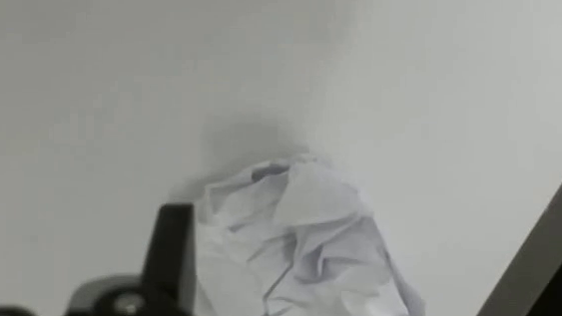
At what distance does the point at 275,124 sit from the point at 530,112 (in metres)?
0.094

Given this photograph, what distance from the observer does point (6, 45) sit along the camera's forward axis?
27.0cm

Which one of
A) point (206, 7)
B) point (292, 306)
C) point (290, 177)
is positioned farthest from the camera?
point (292, 306)

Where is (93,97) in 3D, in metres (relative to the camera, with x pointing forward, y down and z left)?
(0.279, -0.023, 0.072)

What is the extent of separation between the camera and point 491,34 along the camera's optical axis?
0.256 metres

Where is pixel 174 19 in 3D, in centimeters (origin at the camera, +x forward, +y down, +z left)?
(26.1, -5.0, 3.8)

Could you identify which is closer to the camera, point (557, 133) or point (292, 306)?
point (557, 133)

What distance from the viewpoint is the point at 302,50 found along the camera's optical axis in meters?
0.264

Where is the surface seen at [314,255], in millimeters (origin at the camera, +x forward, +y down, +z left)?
(293, 39, -13)

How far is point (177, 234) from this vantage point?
14.0cm

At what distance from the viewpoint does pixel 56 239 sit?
0.317 meters

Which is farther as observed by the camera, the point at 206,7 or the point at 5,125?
the point at 5,125

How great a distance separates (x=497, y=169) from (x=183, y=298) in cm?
18.4

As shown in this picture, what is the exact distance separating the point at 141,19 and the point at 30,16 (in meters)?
0.041

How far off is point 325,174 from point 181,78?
67 mm

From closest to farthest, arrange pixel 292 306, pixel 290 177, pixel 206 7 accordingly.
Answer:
pixel 206 7 → pixel 290 177 → pixel 292 306

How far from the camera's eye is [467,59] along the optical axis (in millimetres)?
261

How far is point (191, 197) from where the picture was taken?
30.0 centimetres

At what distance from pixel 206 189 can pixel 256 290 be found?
0.174ft

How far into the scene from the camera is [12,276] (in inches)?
13.00

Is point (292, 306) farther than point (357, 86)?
Yes

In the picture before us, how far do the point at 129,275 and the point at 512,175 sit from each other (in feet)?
0.549

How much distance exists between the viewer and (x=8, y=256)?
1.063 feet
